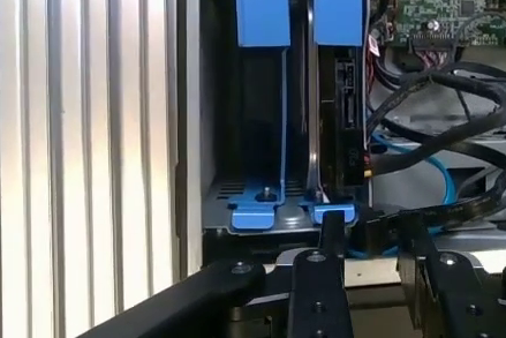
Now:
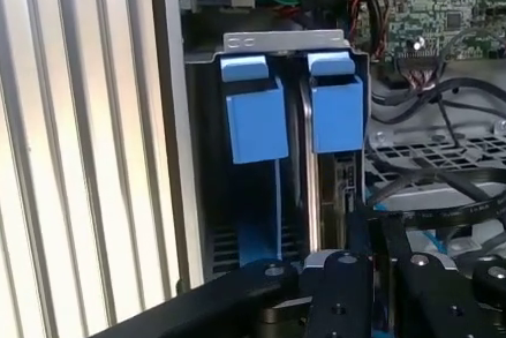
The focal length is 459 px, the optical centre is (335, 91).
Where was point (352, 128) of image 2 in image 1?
[351, 25]
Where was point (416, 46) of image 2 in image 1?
[431, 28]
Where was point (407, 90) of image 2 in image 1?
[422, 71]
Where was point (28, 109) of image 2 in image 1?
[67, 71]
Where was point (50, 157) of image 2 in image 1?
[80, 118]
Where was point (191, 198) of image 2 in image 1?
[196, 64]
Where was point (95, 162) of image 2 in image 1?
[120, 126]
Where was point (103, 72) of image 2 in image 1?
[137, 42]
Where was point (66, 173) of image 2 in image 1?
[93, 135]
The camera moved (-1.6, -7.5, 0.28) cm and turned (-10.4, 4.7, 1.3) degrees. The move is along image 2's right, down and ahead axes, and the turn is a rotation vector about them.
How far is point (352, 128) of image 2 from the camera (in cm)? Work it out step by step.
Same point in image 1: (351, 25)
Lens distortion: small
Without the rotation = (351, 25) rotated by (10.4, -4.7, -1.3) degrees = (311, -63)
Disparity in y = -63 - 128 = -191 px
Pixels from centre = -63 - 91 = -154 px
Depth = (focal length * move down - pixels from centre * move ahead) / disparity = (459 * (-7.5) - (-154) * 0.28) / (-191) = (-3442.5 - (-43.12)) / (-191) = -3399.38 / (-191) = 17.8 cm
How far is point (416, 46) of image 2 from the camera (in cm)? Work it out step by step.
Same point in image 1: (431, 28)
Lens distortion: small
Without the rotation = (431, 28) rotated by (10.4, -4.7, -1.3) degrees = (393, -60)
Disparity in y = -60 - 46 = -106 px
Pixels from centre = -60 - 91 = -151 px
Depth = (focal length * move down - pixels from centre * move ahead) / disparity = (459 * (-7.5) - (-151) * 0.28) / (-106) = (-3442.5 - (-42.28)) / (-106) = -3400.22 / (-106) = 32.1 cm
